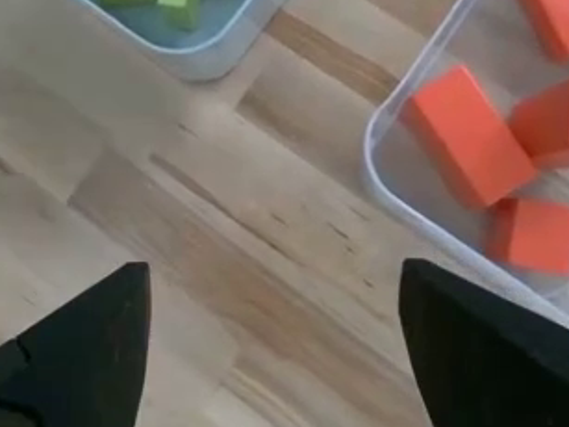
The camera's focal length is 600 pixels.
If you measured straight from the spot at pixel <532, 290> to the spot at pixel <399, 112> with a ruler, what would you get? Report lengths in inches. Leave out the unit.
4.4
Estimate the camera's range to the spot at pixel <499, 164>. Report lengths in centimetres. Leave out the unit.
28.0
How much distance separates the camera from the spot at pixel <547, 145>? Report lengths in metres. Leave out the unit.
0.270
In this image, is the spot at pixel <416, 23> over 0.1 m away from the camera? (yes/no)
yes
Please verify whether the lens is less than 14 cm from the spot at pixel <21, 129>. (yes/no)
no
